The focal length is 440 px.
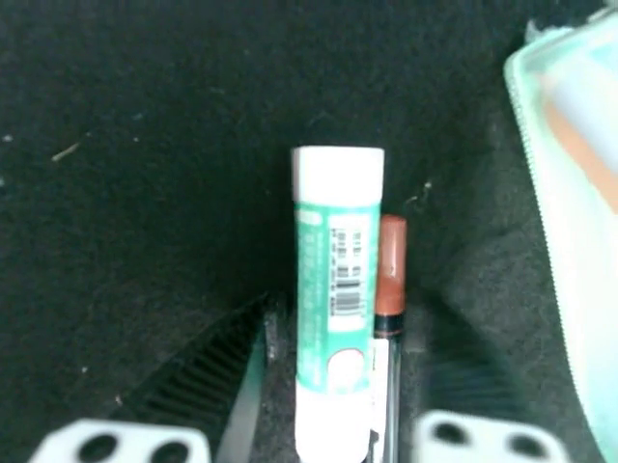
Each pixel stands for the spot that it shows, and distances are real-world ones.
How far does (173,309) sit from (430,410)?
3.05 inches

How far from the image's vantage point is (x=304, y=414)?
0.121 metres

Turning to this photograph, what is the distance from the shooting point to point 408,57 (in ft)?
0.423

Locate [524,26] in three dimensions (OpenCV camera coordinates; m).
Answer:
(0.067, -0.062, 0.136)

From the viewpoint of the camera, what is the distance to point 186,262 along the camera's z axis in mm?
126

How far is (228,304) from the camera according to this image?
0.430 feet

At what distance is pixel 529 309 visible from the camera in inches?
6.26

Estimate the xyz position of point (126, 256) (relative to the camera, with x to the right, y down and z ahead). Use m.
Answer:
(-0.050, 0.008, 0.121)

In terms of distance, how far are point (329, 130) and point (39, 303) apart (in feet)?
0.306

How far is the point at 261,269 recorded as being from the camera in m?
0.131

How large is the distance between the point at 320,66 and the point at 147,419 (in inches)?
3.81

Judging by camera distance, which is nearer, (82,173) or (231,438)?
(231,438)

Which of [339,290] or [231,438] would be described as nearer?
[231,438]

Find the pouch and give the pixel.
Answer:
[570,193]

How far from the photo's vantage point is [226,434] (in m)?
0.083

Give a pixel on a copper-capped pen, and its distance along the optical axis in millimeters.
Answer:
(391, 261), 124 millimeters

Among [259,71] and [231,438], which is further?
[259,71]

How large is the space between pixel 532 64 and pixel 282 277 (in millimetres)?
103

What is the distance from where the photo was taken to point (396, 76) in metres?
0.129
